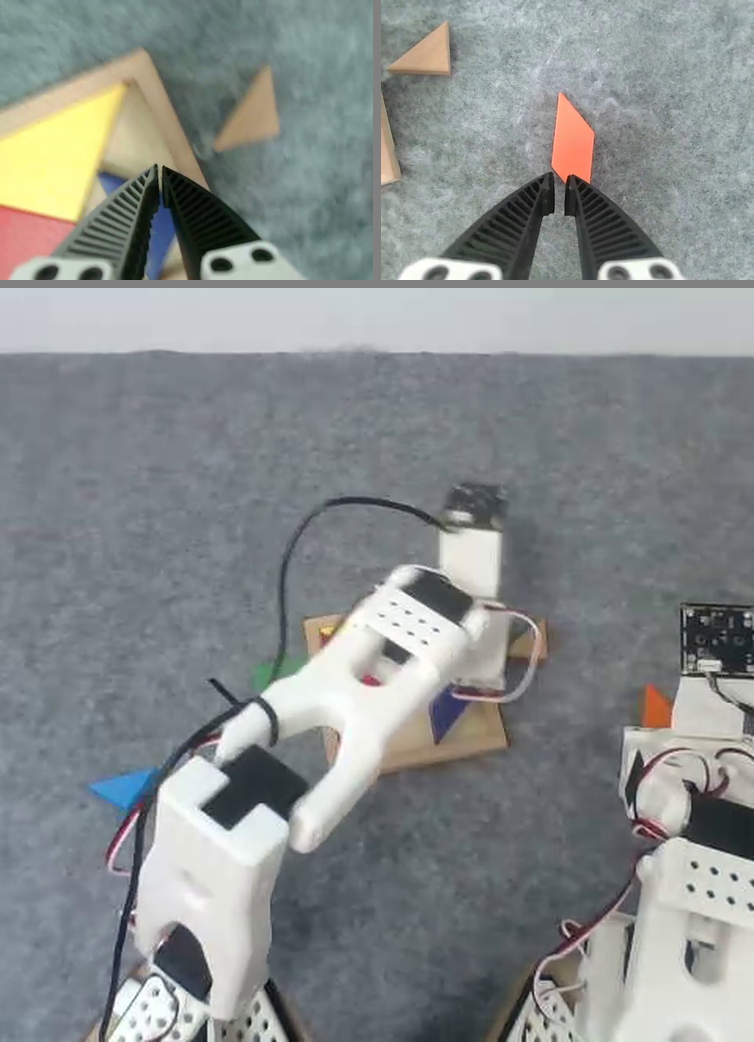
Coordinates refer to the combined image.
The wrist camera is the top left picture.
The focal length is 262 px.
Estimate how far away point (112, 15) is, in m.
0.119
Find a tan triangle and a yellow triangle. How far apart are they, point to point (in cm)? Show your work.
Tan triangle: pixel (251, 116), depth ≈ 12.7 cm
Yellow triangle: pixel (53, 158), depth ≈ 12.4 cm
Difference across the image ≈ 9.6 cm
Depth difference = 12.7 - 12.4 = 0.3 cm
Distance = √(difference across the image² + depth difference²) = √(9.6² + 0.3²) = 9.6 cm
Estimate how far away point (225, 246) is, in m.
0.080
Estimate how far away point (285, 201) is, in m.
0.151
